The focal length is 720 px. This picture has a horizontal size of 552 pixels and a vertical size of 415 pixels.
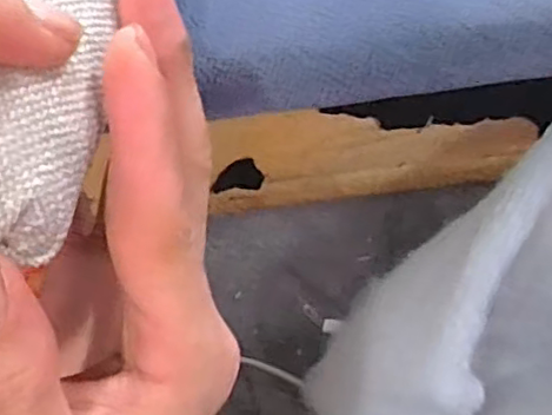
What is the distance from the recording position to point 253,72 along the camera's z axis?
9.80 inches

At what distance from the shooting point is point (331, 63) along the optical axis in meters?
0.258

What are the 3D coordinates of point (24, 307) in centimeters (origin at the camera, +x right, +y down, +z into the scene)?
(-5.4, 2.2, 15.1)

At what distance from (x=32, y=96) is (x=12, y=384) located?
0.207ft

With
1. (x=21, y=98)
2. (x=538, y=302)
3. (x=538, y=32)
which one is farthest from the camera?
(x=538, y=302)

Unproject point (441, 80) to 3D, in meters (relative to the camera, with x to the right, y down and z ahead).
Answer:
(0.057, -0.046, 0.278)

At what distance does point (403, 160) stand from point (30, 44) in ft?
0.796

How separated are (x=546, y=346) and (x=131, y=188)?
0.371 m

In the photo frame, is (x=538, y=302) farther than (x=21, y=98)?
Yes

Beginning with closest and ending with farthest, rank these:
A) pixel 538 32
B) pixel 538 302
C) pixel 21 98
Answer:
pixel 21 98 → pixel 538 32 → pixel 538 302

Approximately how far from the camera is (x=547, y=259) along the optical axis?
420 mm

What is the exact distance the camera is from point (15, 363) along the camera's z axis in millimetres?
151

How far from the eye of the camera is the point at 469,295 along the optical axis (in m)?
0.320

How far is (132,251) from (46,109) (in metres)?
0.040

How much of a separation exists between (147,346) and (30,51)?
0.254ft

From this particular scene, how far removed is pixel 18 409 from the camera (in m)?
0.155

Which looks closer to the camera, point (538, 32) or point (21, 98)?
point (21, 98)

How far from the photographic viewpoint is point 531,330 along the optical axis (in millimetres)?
463

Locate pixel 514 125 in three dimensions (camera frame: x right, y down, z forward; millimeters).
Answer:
(104, -39, 363)

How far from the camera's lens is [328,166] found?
1.148ft

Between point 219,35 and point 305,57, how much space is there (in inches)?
1.20

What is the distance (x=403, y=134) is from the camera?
1.142 feet
